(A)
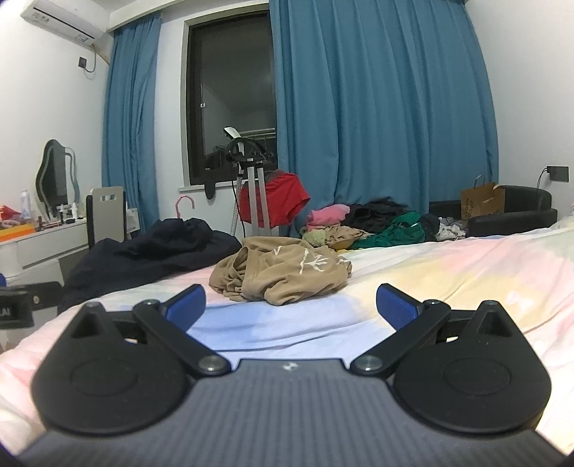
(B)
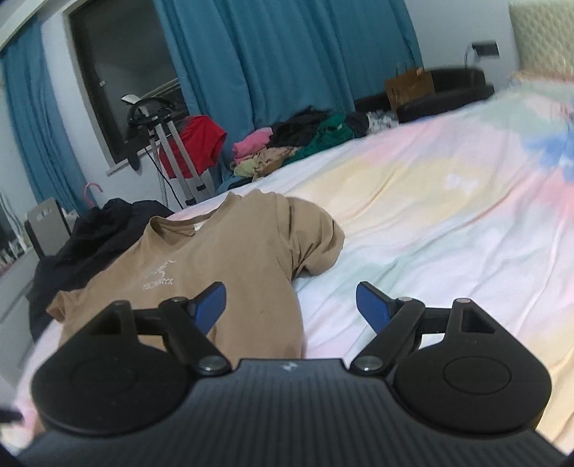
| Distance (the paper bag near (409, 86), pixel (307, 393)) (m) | 1.75 |
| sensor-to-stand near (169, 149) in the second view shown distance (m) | 1.10 |
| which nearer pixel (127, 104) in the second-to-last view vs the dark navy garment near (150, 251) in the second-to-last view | dark navy garment near (150, 251) in the second-to-last view |
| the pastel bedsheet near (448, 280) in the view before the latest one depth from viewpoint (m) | 0.48 |
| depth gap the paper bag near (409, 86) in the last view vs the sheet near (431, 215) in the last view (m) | 1.04 |
